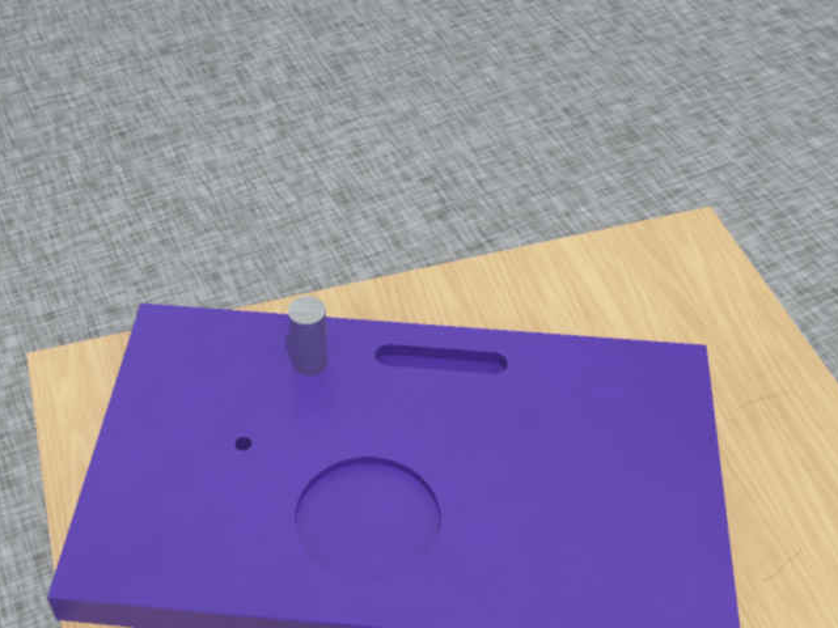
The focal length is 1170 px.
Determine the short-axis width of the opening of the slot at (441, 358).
around 0.010 metres
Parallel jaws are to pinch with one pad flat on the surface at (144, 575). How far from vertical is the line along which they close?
around 0 degrees
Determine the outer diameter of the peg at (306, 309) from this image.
around 0.013 metres
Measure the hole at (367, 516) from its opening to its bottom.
around 0.004 metres
